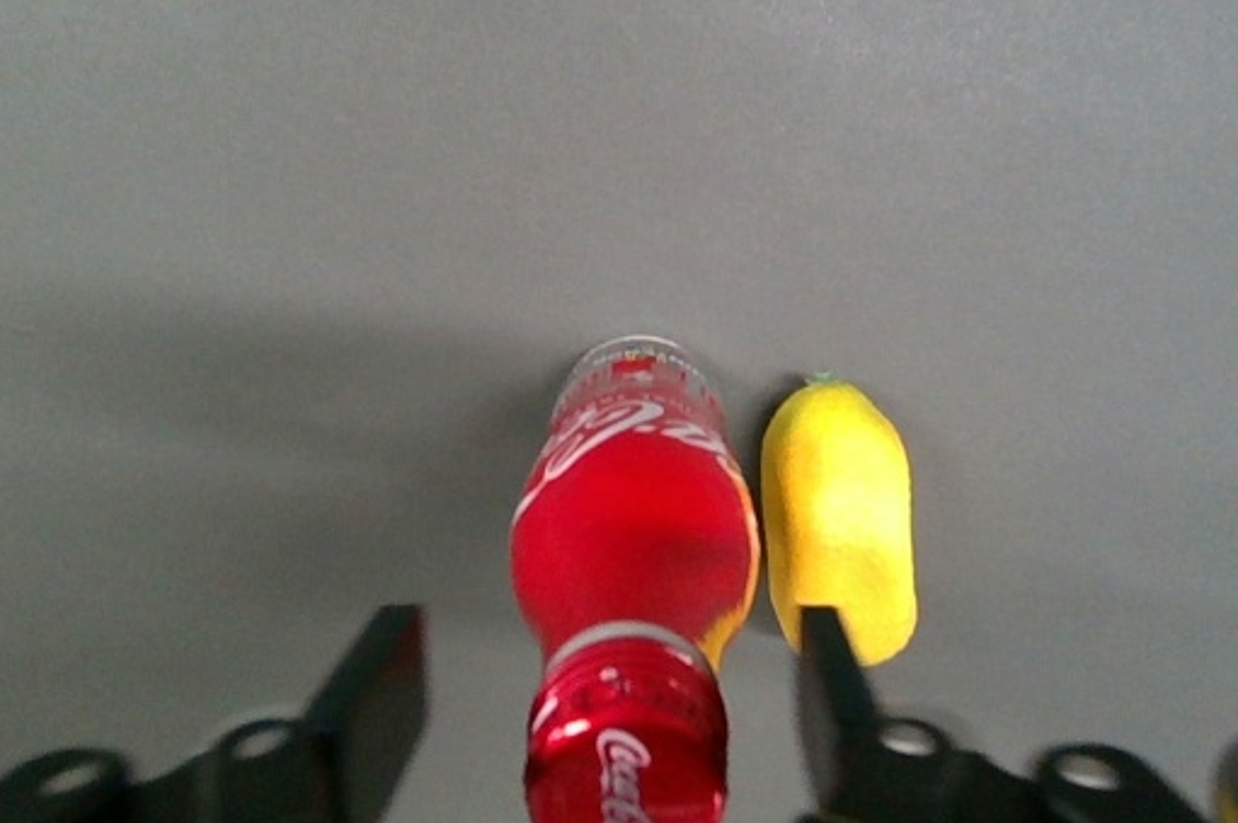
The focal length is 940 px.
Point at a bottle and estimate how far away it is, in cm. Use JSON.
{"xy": [635, 528], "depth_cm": 16.5}
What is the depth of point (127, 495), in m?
0.29
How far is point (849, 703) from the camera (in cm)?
11.3
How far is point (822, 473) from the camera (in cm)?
25.1
